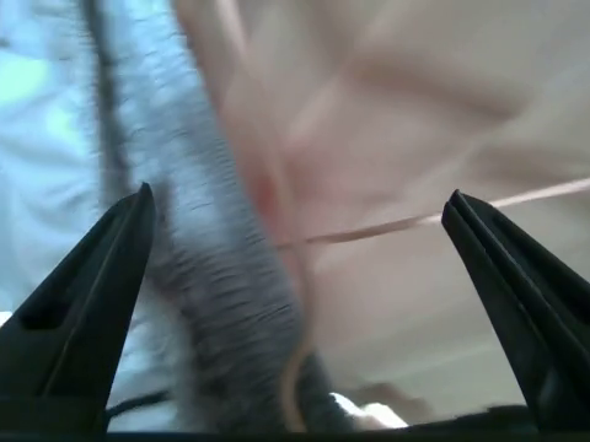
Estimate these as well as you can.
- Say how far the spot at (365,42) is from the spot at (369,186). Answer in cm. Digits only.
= 18.0
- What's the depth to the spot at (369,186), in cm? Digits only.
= 45.7
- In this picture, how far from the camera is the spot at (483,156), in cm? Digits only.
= 40.3
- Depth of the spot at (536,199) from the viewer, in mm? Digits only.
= 449
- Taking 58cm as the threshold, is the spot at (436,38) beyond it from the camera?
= no
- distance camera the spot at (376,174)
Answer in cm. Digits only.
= 44.0
